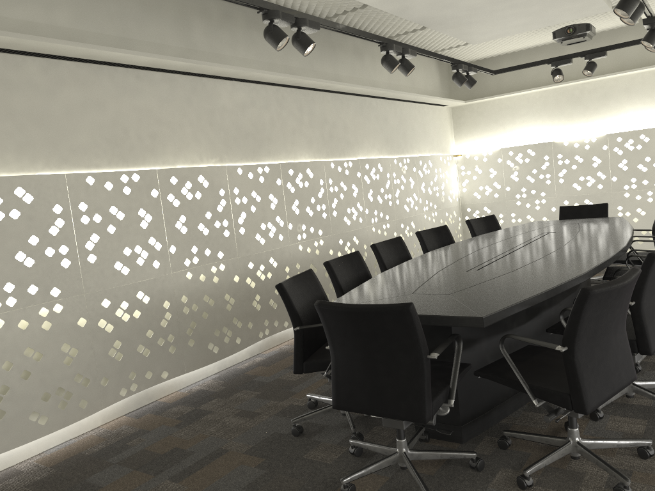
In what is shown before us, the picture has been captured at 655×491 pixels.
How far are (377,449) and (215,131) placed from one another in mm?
2514

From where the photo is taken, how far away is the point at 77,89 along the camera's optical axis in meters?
3.14

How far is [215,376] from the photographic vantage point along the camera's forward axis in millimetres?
3823

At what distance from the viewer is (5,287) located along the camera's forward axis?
2.80 metres

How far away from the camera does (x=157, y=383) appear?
11.4 ft

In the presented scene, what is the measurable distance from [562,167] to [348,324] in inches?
212

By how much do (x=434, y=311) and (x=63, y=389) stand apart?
2055 millimetres

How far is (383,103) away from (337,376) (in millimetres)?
4261

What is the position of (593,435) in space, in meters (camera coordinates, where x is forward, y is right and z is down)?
(2.43, 1.14, 0.81)

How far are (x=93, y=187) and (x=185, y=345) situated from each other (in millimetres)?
1142

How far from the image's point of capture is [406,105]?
6381 millimetres

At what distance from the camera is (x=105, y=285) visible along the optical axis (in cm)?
316

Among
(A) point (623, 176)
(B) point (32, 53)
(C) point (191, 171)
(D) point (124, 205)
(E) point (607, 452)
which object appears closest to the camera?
(E) point (607, 452)

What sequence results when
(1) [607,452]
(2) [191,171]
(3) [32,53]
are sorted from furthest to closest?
(2) [191,171] → (3) [32,53] → (1) [607,452]

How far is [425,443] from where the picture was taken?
99.7 inches

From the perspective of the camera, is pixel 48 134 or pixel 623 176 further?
pixel 623 176

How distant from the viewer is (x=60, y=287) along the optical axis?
2973 millimetres

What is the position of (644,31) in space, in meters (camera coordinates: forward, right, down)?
(6.08, 3.40, -2.30)

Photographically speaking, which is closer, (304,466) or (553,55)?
(304,466)

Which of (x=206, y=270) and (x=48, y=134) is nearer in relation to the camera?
(x=48, y=134)

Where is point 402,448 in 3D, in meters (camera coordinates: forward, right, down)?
(2.26, 0.30, 0.81)

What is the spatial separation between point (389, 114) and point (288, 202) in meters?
2.11

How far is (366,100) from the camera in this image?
18.6ft
